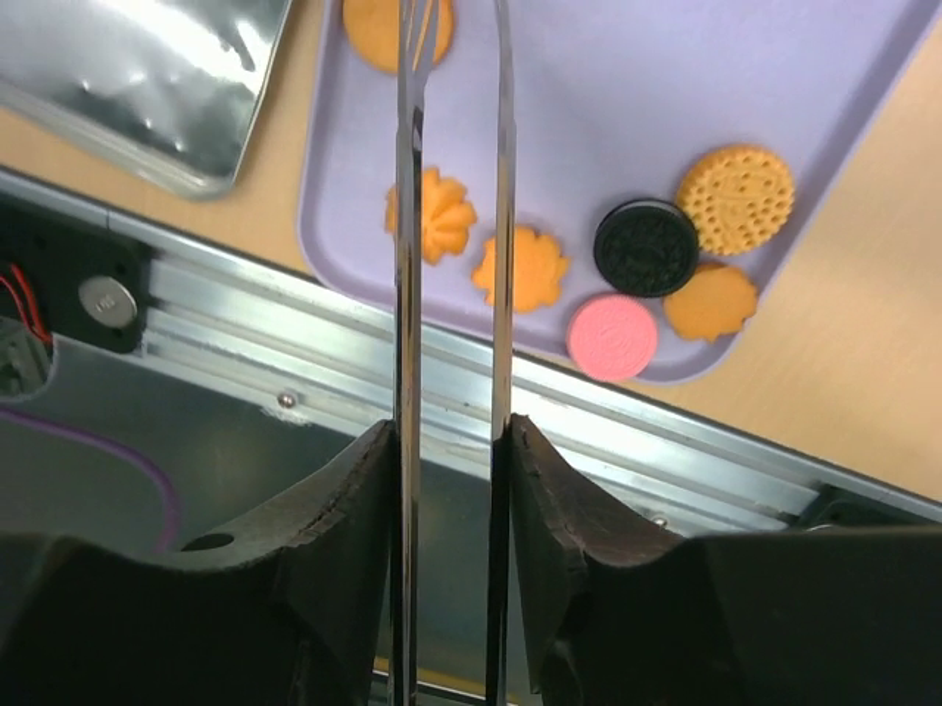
Q: which way must the pink round seen at 613,331 travel sideways to end up centred in the photo?
A: Left
Q: Relative to the orange flower cookie seen at 540,265, how far left/right, up/down and forward/back is the black round seen at 645,250, using the camera's directions?
A: Right: 0.045 meters, then up: 0.005 meters, then back: 0.011 meters
Q: Is the pink round seen at 613,331 less than 0.06 meters wide from edge to edge? Return a boolean.
A: True
Q: Can you confirm whether the black round seen at 645,250 is wider than 0.02 meters? Return a boolean.
A: True
